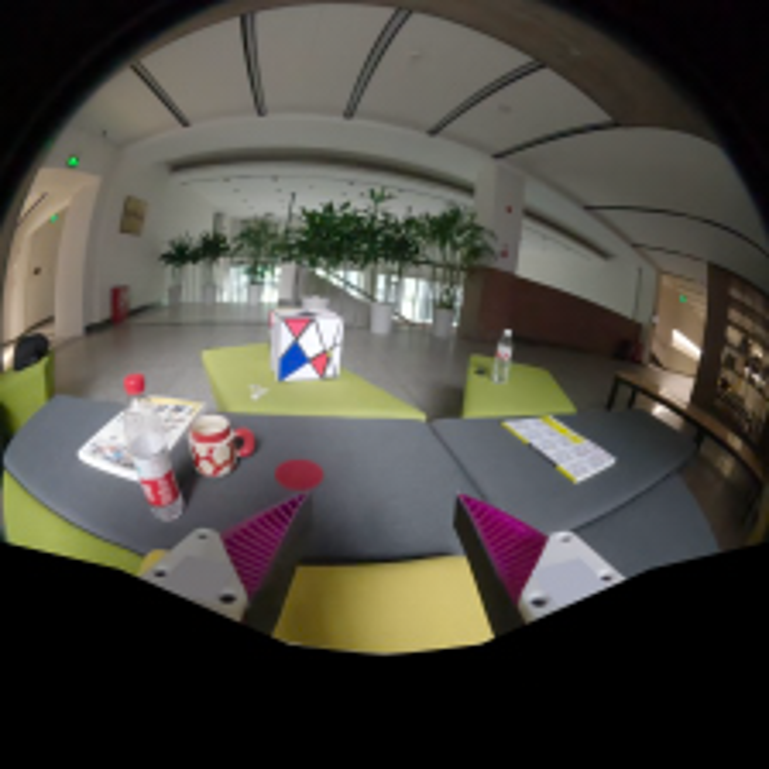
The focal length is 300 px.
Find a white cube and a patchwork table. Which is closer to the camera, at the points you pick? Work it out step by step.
White cube: pixel (303, 345), depth ≈ 90.8 cm
Patchwork table: pixel (406, 441), depth ≈ 69.8 cm
Comparison: 69.8 < 90.8
Closer: patchwork table
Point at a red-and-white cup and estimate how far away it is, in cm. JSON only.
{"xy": [214, 444], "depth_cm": 44.4}
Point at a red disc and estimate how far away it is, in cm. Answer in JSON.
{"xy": [300, 475], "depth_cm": 51.9}
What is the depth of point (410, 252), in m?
3.70
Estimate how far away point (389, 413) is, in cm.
83.1
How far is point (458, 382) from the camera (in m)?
2.42
